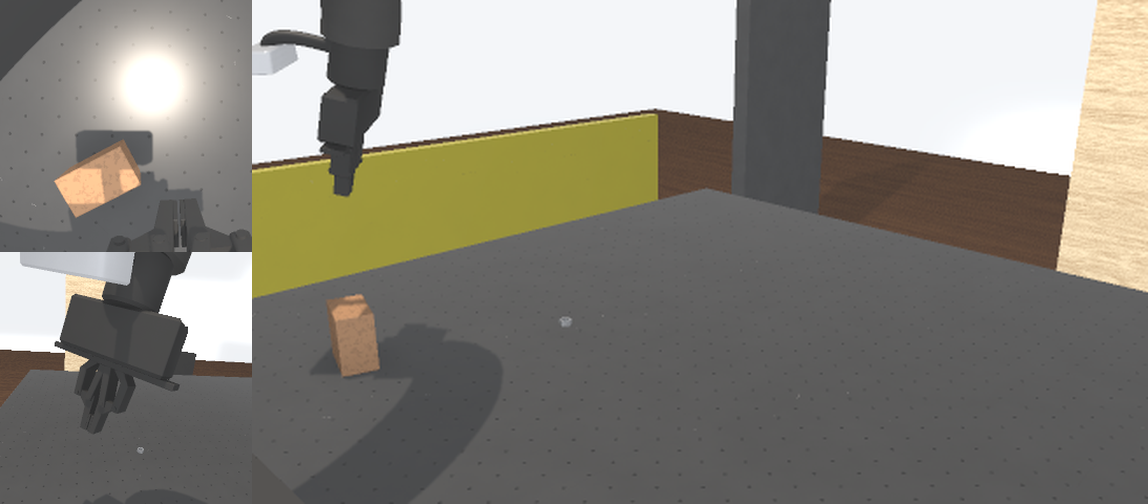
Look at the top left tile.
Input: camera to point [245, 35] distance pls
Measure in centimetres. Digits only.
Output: 30.2
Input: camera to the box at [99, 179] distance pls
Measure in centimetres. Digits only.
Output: 24.9
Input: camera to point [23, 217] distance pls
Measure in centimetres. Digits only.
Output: 32.1
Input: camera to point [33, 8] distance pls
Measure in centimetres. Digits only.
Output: 48.5
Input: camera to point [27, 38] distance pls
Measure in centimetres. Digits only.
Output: 56.2
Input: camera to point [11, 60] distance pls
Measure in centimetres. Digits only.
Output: 58.3
